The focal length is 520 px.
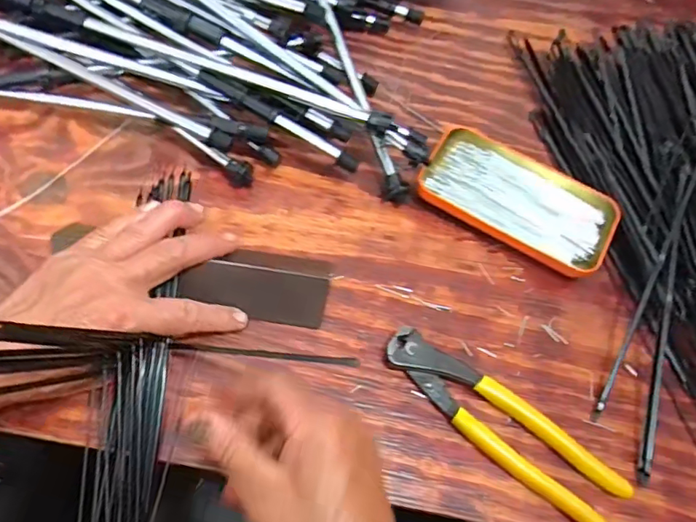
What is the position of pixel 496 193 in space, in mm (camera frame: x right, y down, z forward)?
(116, -54, 453)

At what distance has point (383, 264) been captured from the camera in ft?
1.319

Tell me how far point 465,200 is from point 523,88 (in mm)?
156

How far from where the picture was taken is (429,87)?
0.511 metres

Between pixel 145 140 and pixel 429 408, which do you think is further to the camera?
pixel 145 140

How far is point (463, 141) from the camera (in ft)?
1.527

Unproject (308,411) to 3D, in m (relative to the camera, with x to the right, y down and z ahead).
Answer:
(-0.021, 0.076, 0.260)

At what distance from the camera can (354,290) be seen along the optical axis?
0.387 metres

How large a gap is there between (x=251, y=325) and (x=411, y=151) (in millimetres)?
183

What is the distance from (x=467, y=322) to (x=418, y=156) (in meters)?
0.131

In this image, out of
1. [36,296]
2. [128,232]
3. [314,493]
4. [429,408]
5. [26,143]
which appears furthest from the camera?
[26,143]

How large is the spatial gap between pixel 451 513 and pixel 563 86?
1.283ft

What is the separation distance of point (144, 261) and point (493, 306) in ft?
0.826

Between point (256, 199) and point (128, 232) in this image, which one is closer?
point (128, 232)

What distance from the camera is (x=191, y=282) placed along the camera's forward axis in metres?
0.352

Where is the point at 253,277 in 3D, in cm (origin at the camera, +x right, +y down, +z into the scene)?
(-6.8, 1.2, 36.5)

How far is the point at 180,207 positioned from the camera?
1.101 feet

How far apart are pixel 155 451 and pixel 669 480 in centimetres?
33.4

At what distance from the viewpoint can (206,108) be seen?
0.439m

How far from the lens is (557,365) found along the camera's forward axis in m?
0.391

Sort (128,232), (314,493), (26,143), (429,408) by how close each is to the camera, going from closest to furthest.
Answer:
(314,493) → (128,232) → (429,408) → (26,143)

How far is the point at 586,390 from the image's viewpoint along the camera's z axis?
1.269 ft
